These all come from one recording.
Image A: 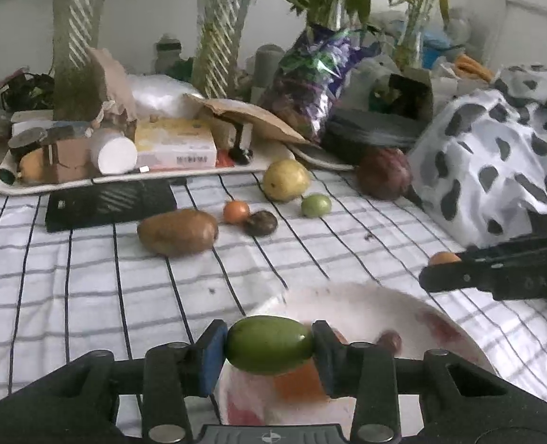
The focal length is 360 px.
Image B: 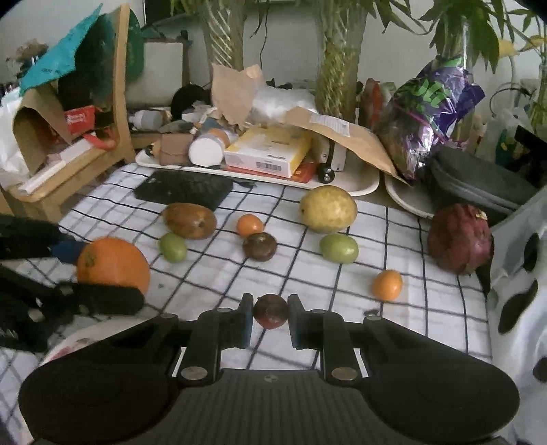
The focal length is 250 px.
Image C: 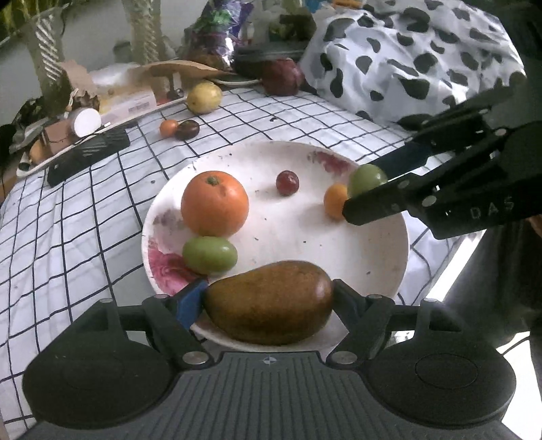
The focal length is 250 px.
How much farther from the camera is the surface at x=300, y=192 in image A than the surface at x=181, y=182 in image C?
0.205 m
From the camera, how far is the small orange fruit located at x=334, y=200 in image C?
0.202 m
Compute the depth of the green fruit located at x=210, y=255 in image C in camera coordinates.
0.163 m
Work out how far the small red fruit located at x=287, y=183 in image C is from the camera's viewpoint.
0.225 m
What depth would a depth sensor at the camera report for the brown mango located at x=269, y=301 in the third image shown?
0.115 m
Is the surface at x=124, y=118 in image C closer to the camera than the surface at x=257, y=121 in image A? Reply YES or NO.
YES
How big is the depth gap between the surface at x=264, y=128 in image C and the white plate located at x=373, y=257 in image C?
0.153 m
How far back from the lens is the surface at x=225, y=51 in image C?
0.432 m
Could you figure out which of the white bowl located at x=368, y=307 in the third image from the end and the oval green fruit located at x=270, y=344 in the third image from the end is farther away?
The white bowl
